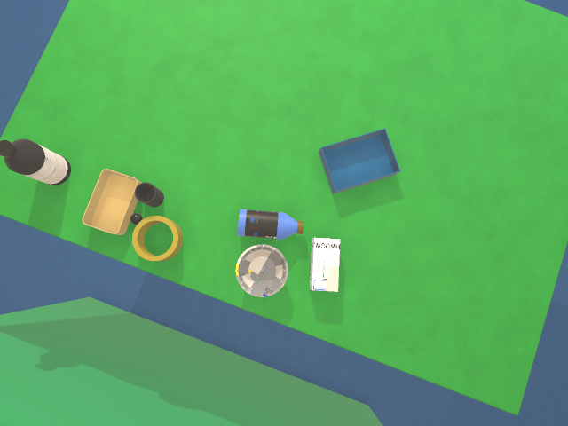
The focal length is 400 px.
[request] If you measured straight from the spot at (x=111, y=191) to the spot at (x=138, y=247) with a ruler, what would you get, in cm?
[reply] 15.9
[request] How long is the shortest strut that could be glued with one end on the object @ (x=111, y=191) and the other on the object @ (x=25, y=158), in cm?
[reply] 8.3
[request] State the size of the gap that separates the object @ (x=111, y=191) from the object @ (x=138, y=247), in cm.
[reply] 3.2
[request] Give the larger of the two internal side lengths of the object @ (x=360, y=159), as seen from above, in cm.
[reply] 15.2
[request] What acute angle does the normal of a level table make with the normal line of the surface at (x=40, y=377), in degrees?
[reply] 90
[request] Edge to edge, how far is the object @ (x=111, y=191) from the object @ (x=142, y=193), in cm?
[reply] 1.1
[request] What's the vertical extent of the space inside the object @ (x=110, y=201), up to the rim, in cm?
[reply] 3.9
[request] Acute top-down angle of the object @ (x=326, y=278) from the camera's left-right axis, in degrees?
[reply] 87
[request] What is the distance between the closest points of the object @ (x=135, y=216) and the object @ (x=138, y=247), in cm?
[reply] 0.7
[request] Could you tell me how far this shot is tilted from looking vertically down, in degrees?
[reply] 7
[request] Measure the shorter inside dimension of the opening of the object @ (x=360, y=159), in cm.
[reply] 10.1
